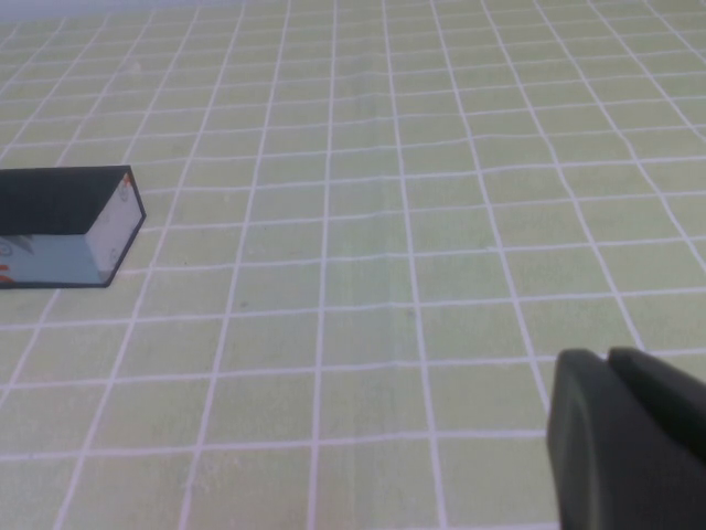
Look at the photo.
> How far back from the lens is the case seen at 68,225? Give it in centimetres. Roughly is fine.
34 cm
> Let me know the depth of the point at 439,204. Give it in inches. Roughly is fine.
15 in
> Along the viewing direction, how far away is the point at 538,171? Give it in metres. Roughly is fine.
0.40 m
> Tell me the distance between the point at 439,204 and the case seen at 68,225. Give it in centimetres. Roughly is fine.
20 cm
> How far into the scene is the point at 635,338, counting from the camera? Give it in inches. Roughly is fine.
12 in
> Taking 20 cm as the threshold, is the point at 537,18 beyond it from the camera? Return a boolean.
true
